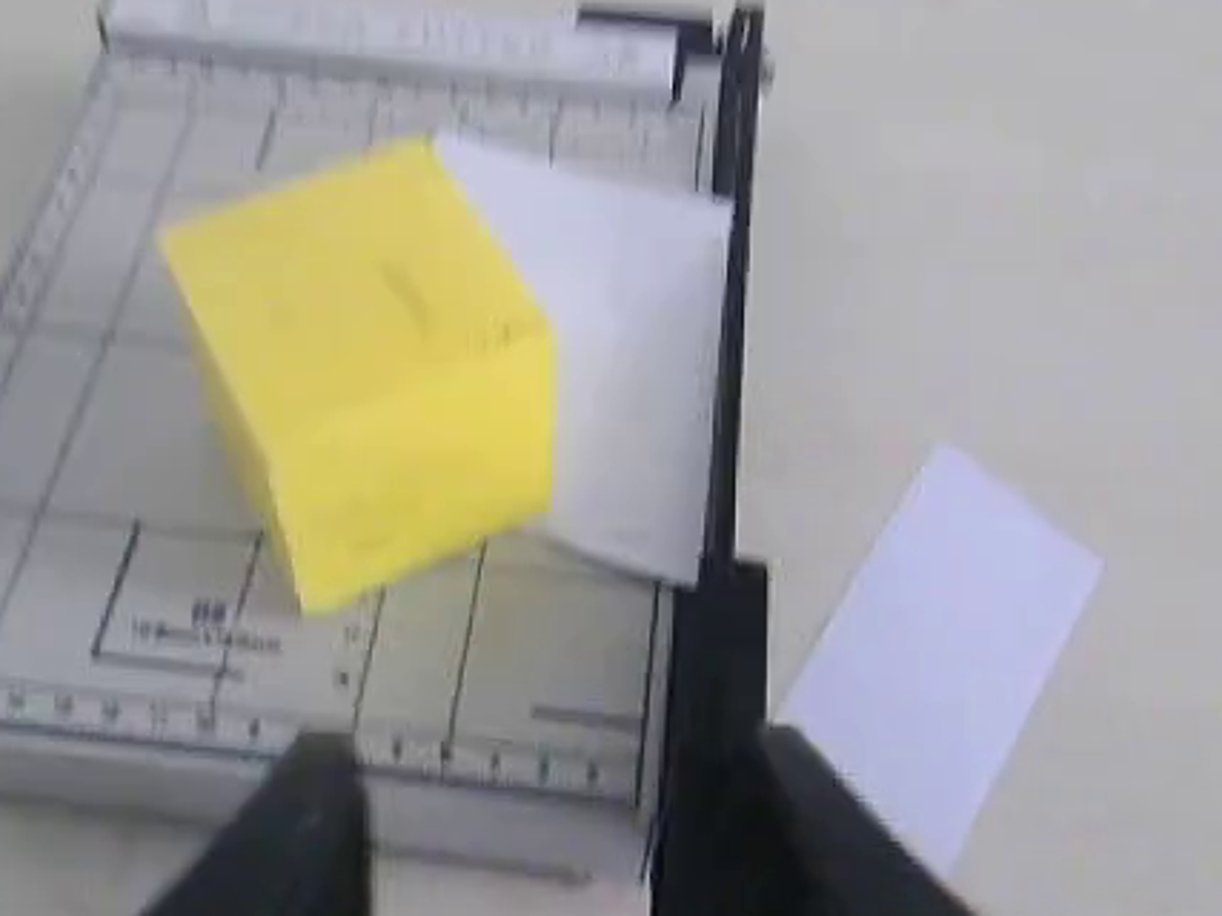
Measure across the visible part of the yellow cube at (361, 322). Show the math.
Real size ≈ 8.6 cm
Endpoints: (305, 182), (453, 551)
Size in pixels = √((453 - 305)² + (551 - 182)²) = 398 px
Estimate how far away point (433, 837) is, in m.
0.31
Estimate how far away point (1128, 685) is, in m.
0.34
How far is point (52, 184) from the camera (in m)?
0.38
